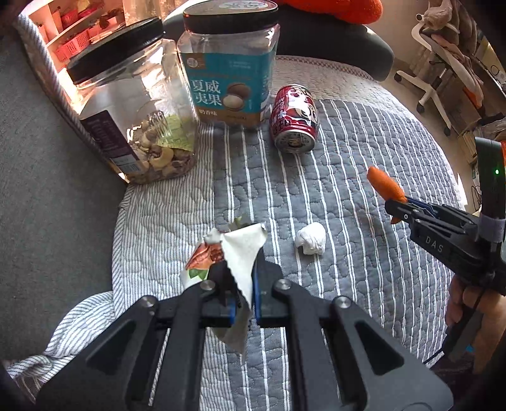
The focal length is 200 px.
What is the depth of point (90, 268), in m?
0.13
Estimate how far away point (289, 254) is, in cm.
18.8
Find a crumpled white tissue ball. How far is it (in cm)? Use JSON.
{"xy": [311, 242], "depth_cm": 17.6}
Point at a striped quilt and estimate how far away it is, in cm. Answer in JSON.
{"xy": [332, 177], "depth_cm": 22.5}
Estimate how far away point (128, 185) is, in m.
0.21
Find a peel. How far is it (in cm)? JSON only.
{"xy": [384, 185], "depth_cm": 17.8}
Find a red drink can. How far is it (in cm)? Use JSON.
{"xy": [294, 119], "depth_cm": 19.8}
